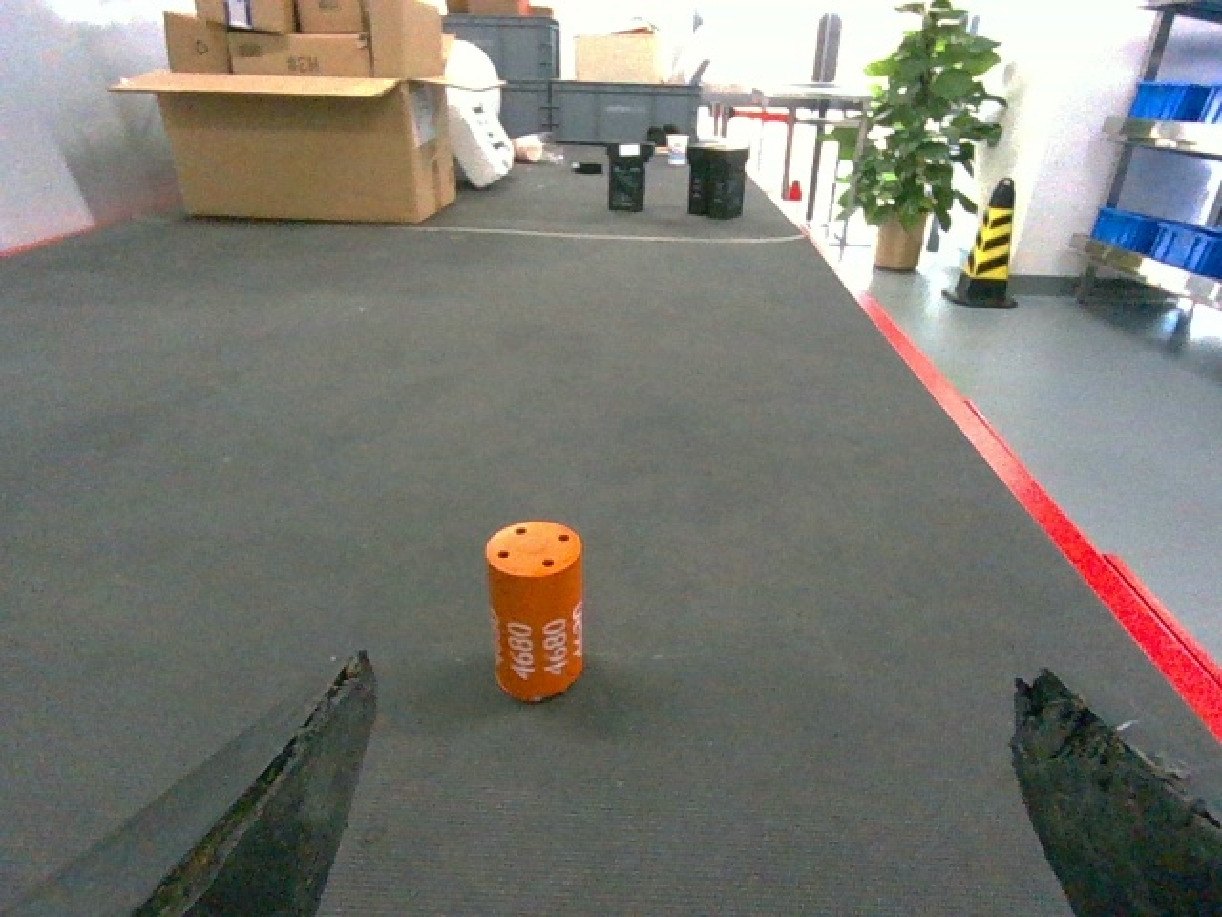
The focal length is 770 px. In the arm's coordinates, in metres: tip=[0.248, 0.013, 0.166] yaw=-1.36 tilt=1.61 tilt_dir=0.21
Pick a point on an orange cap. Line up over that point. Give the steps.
Orange cap: at (535, 612)
Spot straight below the gripper: below the image
Offset right in the image ≈ -0.049 m
Offset up in the image ≈ 0.203 m
Image right, in the arm's axes = (cos(yaw), sin(yaw)) = (cos(-1.36), sin(-1.36)) = (0.209, -0.978)
Image up, in the arm's axes = (-sin(yaw), cos(yaw)) = (0.978, 0.209)
Move = offset right * image right + offset up * image up = -0.049 * (0.209, -0.978) + 0.203 * (0.978, 0.209) = (0.188, 0.090) m
New position = tip + move = (0.248, 0.013) + (0.188, 0.090) = (0.436, 0.103) m
Length of the move = sqrt(0.188^2 + 0.090^2) = 0.208 m
Lined up to begin with (within 0.02 m)? 0.208 >= 0.02, so no
